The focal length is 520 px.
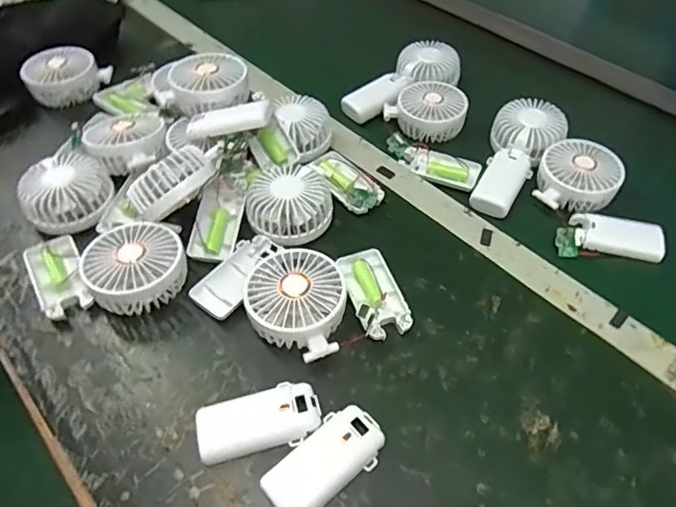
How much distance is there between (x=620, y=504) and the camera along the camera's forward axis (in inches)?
14.65

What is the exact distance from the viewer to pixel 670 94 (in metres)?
1.05

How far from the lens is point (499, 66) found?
1137mm

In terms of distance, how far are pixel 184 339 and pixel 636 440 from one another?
15.24 inches

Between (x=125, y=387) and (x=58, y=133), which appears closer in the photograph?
(x=125, y=387)

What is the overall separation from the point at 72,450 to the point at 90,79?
0.50 metres

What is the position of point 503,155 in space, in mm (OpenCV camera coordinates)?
(199, -117, 612)

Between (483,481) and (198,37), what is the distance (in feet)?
2.55

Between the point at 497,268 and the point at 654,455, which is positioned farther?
the point at 497,268

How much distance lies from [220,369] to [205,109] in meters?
0.30

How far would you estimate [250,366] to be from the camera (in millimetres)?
441

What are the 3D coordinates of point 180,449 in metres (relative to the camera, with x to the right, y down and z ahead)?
(-0.120, 0.150, 0.400)

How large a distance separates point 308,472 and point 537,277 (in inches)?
11.30

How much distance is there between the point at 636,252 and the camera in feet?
1.77

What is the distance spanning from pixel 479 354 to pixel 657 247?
24.9 centimetres

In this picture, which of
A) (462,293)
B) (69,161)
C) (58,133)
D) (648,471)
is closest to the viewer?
(648,471)

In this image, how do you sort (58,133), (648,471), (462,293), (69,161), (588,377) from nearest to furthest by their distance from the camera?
(648,471)
(588,377)
(462,293)
(69,161)
(58,133)

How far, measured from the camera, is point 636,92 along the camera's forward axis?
107.7cm

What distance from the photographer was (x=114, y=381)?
440 millimetres

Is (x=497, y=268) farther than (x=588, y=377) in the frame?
Yes

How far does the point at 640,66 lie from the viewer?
115.2 centimetres

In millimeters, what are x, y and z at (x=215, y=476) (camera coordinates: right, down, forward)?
(-91, 166, 386)

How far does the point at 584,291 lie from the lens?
1.611ft
